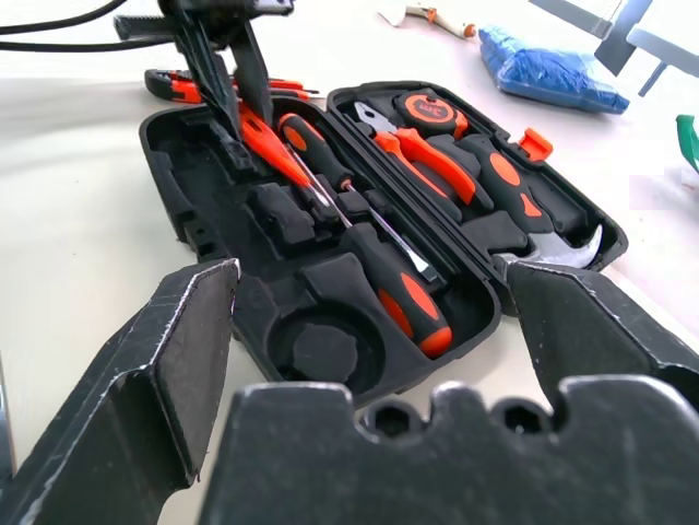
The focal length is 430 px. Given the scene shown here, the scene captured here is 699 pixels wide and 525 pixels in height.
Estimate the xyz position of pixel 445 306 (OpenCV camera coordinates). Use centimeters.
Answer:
(6.1, 2.7, 26.0)

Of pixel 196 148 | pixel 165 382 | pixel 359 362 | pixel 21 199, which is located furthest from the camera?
pixel 196 148

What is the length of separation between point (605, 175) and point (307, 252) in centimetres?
37.6

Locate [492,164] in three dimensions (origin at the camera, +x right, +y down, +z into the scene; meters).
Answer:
(0.118, -0.078, 0.345)

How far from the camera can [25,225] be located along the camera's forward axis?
0.813 ft

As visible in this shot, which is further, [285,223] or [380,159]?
[380,159]

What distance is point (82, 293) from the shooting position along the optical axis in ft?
0.745

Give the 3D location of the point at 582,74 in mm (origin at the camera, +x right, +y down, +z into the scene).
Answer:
(284, -222, 508)

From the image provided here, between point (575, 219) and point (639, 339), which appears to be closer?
point (639, 339)

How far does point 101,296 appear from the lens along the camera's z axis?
22.9 cm

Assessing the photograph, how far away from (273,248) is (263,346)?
77 millimetres

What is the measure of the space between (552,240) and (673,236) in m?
0.195

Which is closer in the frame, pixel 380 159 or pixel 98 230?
pixel 98 230

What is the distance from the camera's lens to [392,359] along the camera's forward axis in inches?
8.40

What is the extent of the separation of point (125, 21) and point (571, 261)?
0.319m

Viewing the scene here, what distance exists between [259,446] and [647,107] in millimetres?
812

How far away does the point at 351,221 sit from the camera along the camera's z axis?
28.4 centimetres

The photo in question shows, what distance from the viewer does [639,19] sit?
0.728 metres

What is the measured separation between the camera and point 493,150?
0.360m

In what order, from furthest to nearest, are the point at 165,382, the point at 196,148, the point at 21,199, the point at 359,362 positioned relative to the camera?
the point at 196,148 → the point at 21,199 → the point at 359,362 → the point at 165,382

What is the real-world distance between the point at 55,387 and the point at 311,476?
0.663 ft

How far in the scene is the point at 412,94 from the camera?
0.402 m

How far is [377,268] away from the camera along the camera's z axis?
252mm
